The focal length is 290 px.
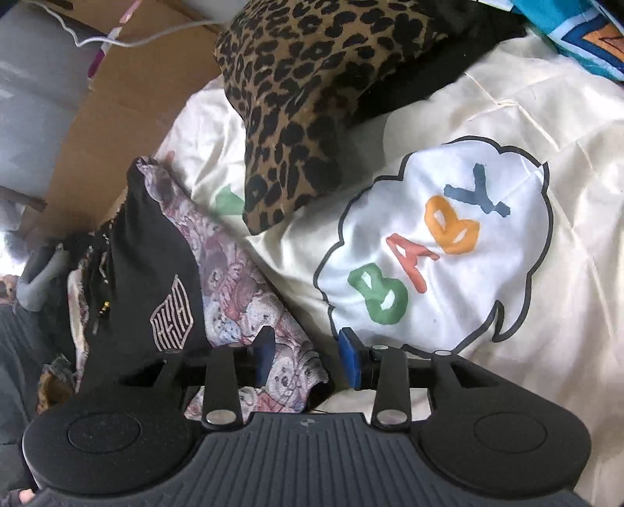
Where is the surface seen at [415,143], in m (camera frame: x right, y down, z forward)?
(0.075, -0.085, 0.181)

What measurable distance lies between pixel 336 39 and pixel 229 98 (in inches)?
4.99

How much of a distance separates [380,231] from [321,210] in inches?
1.94

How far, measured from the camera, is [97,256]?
516mm

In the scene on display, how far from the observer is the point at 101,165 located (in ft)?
1.838

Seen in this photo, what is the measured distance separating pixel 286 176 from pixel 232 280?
0.104 m

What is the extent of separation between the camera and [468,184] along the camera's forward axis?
153 millimetres

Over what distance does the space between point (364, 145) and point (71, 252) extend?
0.967 meters

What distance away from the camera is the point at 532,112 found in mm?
127

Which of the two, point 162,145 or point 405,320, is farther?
point 162,145

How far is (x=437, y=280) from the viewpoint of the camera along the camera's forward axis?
15.5cm

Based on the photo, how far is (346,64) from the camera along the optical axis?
16.2cm

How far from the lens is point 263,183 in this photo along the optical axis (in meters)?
0.207

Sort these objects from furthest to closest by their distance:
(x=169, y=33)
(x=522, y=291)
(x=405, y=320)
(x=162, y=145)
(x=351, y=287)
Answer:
(x=162, y=145) > (x=169, y=33) > (x=351, y=287) > (x=405, y=320) > (x=522, y=291)

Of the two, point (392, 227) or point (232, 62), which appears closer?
point (392, 227)

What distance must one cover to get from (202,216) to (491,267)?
277 mm

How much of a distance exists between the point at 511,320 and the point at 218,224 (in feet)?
0.850

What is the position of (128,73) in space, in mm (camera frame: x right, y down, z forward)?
(-318, -338, 355)

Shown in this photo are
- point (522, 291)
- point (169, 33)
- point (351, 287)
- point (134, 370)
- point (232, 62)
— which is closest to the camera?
point (134, 370)

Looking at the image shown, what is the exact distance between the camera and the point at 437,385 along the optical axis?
68 millimetres

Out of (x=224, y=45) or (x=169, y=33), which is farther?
(x=169, y=33)

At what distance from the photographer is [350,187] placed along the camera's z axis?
7.88 inches

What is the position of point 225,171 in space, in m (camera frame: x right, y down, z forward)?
(-0.090, -0.101, 0.298)
